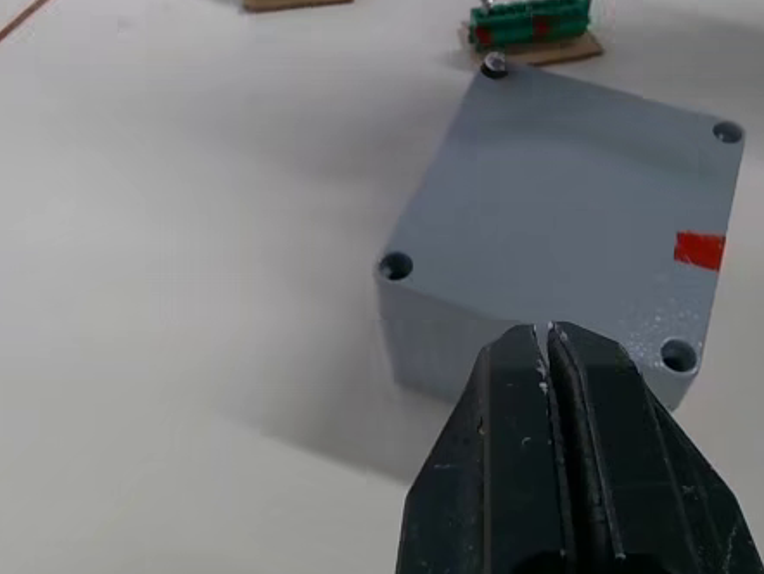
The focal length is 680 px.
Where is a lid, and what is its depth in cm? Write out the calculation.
Pixel: (590, 215)
Opposite edges: (434, 159), (720, 262)
Size in pixels = √((720 - 434)² + (262 - 159)²) = 304 px
Real size ≈ 6.8 cm
Distance = focal length × real size / size in pixels = 680 × 6.8 / 304 = 15.2 cm
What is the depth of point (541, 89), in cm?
17.2
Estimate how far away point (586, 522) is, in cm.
6.2
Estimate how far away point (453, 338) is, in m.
0.148
